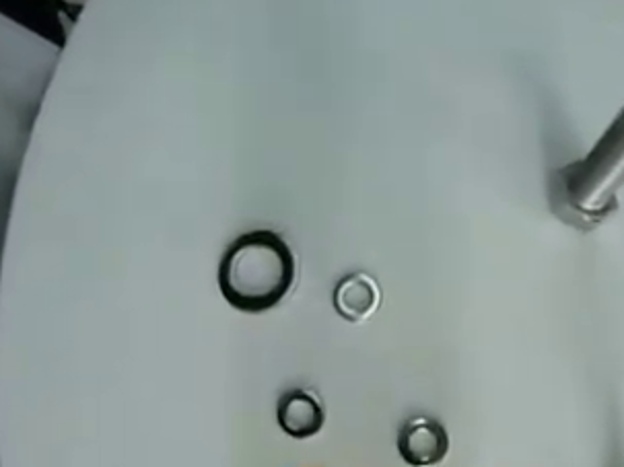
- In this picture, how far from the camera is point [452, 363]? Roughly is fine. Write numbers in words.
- Fifteen centimetres.
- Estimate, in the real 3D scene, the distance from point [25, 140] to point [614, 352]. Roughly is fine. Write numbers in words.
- Thirty-six centimetres.
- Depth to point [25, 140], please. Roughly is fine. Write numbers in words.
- Twenty-five centimetres.
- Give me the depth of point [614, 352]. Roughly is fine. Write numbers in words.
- Fourteen centimetres.
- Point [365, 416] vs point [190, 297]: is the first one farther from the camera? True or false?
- False.
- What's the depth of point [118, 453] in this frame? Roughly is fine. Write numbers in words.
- Sixteen centimetres.
